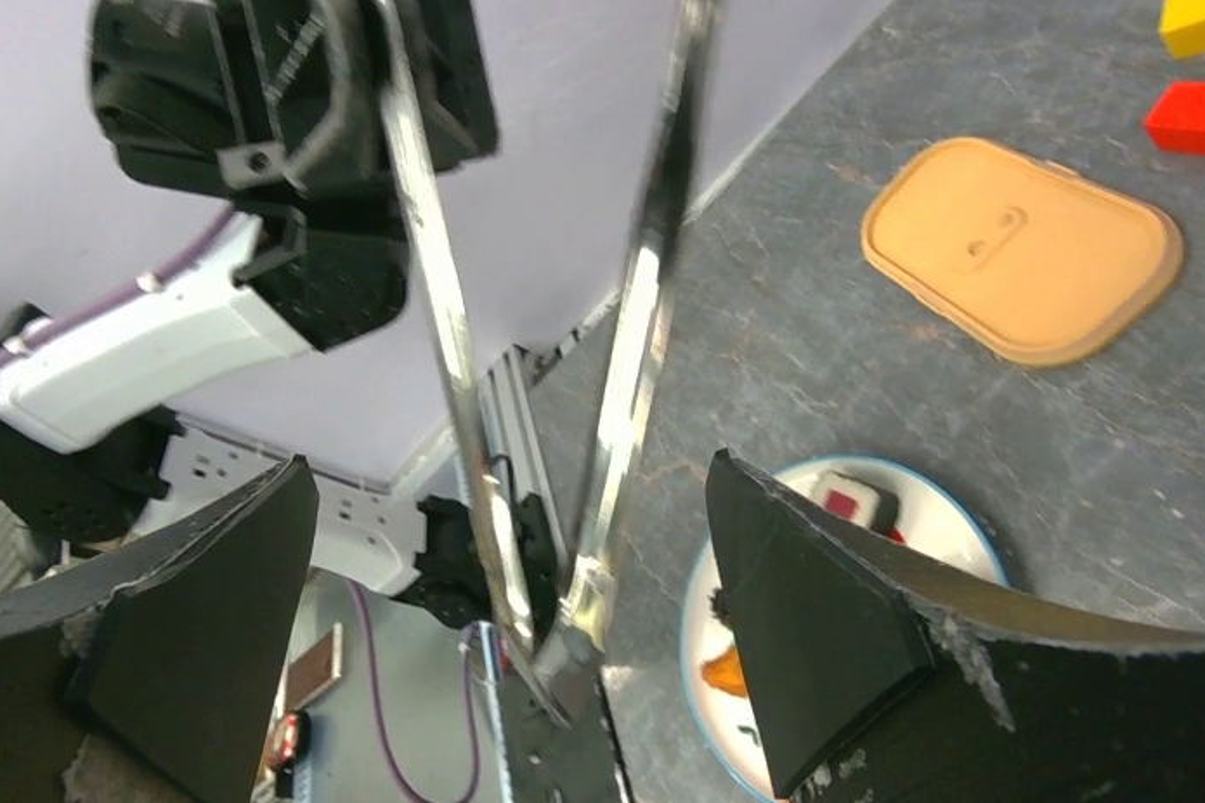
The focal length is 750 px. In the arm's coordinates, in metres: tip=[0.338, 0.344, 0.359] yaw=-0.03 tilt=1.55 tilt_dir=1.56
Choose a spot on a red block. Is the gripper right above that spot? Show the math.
Red block: at (1204, 117)
Going straight down, the gripper lands at: (1102, 741)
Gap right in the image: about 0.163 m
Gap up in the image: about 0.253 m
Image right, in the arm's axes = (cos(yaw), sin(yaw)) = (cos(-0.03), sin(-0.03)) = (1.000, -0.030)
Image up, in the arm's axes = (-sin(yaw), cos(yaw)) = (0.030, 1.000)
Move = gap right * image right + gap up * image up = 0.163 * (1.000, -0.030) + 0.253 * (0.030, 1.000) = (0.171, 0.248) m
New position = tip + move = (0.338, 0.344) + (0.171, 0.248) = (0.509, 0.592) m
Length of the move = sqrt(0.171^2 + 0.248^2) = 0.301 m
Lined up (within 0.02 m)? 0.301 >= 0.02, so no
